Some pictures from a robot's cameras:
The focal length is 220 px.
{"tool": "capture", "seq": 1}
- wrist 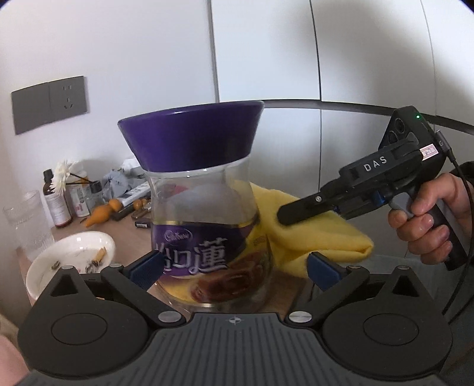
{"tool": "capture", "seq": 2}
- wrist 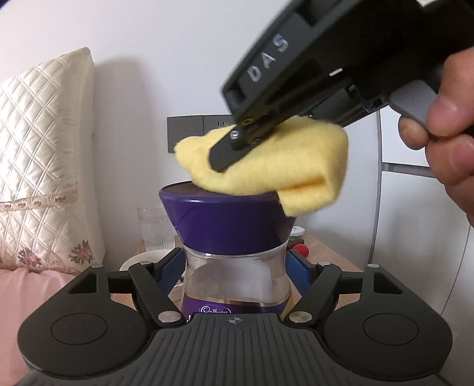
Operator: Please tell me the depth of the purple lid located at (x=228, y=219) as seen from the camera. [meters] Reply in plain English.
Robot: That's 0.110 meters.
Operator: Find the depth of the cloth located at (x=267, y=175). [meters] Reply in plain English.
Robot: About 0.111 meters from the camera.
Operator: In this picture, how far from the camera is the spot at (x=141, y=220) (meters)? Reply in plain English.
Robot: Roughly 0.416 meters from the viewpoint.
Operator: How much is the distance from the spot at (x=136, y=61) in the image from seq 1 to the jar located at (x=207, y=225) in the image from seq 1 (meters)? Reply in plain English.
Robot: 0.525 meters or so.
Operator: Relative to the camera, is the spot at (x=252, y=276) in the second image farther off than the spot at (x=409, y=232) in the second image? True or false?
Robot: False
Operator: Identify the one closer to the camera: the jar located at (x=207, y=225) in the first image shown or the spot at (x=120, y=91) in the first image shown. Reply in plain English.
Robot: I'd say the jar located at (x=207, y=225) in the first image shown.
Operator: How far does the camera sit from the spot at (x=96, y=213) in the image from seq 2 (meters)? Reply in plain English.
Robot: Looks like 0.465 meters.
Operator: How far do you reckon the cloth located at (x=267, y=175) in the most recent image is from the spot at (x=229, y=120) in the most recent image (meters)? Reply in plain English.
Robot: Close to 0.442 meters.
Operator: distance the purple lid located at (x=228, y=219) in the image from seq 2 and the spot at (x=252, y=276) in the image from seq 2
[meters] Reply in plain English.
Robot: Around 0.037 meters.
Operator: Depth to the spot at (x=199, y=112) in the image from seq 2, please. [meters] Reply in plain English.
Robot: 0.500 meters, roughly.
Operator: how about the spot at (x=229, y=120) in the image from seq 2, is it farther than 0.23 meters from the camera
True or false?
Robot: True
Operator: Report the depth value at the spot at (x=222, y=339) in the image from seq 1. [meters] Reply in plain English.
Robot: The depth is 0.051 meters.
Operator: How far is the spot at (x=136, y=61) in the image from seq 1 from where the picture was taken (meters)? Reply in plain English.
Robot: The camera is 0.441 meters from the spot at (x=136, y=61) in the image from seq 1.
